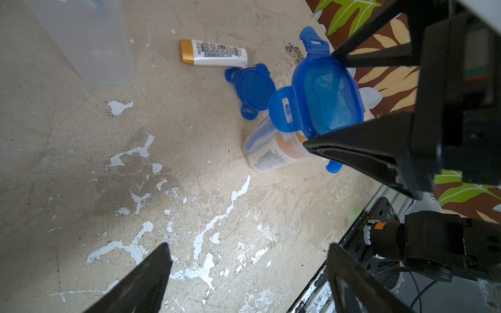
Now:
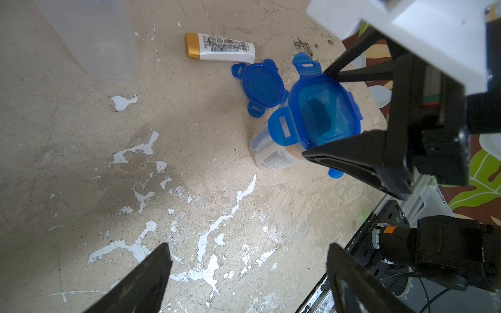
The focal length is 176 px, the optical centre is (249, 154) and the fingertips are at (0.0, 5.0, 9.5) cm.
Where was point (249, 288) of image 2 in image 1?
[244, 285]
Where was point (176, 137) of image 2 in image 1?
[172, 140]
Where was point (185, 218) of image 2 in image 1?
[181, 218]
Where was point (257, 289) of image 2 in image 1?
[252, 286]
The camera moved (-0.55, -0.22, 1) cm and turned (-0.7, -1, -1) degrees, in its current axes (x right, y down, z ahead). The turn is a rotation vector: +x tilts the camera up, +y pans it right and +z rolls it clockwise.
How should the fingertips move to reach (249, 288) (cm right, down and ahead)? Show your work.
Match in image 1: (244, 285)
Lens distortion: small
With the camera's turn undone = (244, 285) rotated by (0.7, 1, 1) degrees = (245, 282)
Shift in y = 282 - 288 = -6 px, too small to triangulate
Depth by eye ≈ 25.2 cm
Right of the camera ≈ 0.0 cm
Down from the camera ≈ 18.0 cm
From the fingertips = (right, down, depth) - fingertips = (0.0, 18.0, 25.2) - (0.0, 5.0, 9.5) = (0.0, 13.0, 15.7) cm
If I closed now, would that point be between the fingertips? no
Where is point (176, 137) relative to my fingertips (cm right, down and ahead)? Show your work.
Match in image 1: (172, 140)
Lens distortion: small
With the camera's turn undone = (172, 140) rotated by (0.7, 1, 1) degrees = (176, 137)
Shift in x = 176 - 176 = 0 px, too small to triangulate
Depth by eye ≈ 26.0 cm
Right of the camera ≈ -10.7 cm
Down from the camera ≈ -2.3 cm
From the fingertips = (right, down, depth) - fingertips = (-10.7, -2.3, 26.0) - (0.0, 5.0, 9.5) = (-10.7, -7.3, 16.5) cm
If I closed now, would that point be between the fingertips? no
